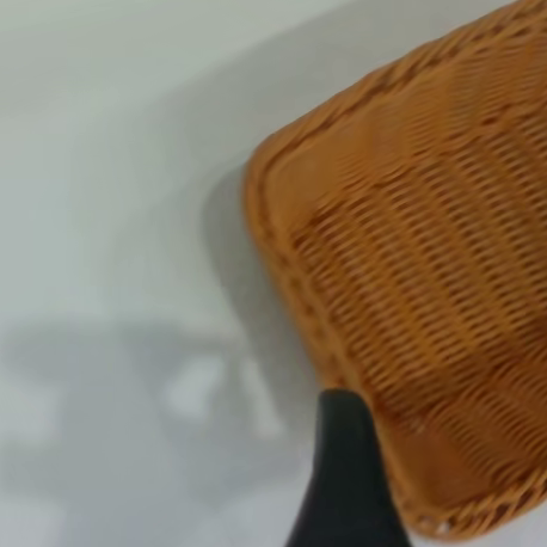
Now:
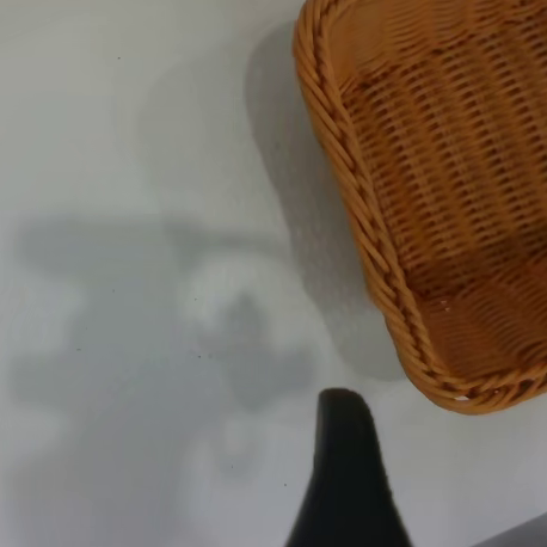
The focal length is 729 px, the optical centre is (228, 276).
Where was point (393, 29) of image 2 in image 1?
[335, 171]
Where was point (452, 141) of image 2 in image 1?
[403, 267]
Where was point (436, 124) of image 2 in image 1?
[387, 252]
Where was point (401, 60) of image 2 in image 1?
[347, 195]
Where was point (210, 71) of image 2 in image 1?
[169, 218]
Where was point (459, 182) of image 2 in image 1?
[414, 305]
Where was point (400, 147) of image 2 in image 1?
[356, 275]
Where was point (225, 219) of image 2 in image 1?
[194, 357]
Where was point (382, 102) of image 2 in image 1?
[334, 234]
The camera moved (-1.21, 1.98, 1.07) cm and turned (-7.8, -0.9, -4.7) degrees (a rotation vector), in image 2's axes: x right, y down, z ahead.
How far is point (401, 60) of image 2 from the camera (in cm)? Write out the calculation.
Same point in image 1: (347, 195)
Lens distortion: small
With the camera's turn undone = (347, 195) rotated by (7.8, 0.9, 4.7) degrees = (372, 103)
Parallax in y = 103 - 60 = 43 px
Pixels from centre = 103 - 276 = -173 px
Depth = (focal length * move down - pixels from centre * move ahead) / parallax = (729 * 1.98 - (-173) * 1.07) / 43 = (1443.42 - (-185.11)) / 43 = 1628.53 / 43 = 37.9 cm
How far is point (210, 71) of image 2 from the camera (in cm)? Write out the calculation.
Same point in image 1: (169, 218)
Lens distortion: small
With the camera's turn undone = (169, 218) rotated by (7.8, 0.9, 4.7) degrees = (189, 112)
Parallax in y = 112 - 71 = 41 px
Pixels from centre = 112 - 276 = -164 px
Depth = (focal length * move down - pixels from centre * move ahead) / parallax = (729 * 1.98 - (-164) * 1.07) / 41 = (1443.42 - (-175.48)) / 41 = 1618.9 / 41 = 39.5 cm
